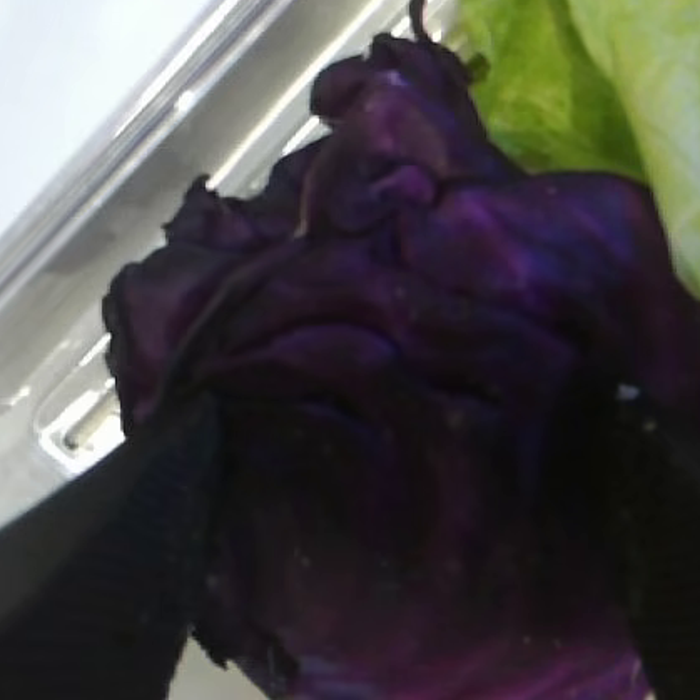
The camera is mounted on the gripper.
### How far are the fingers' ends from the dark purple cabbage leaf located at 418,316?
0.024 m

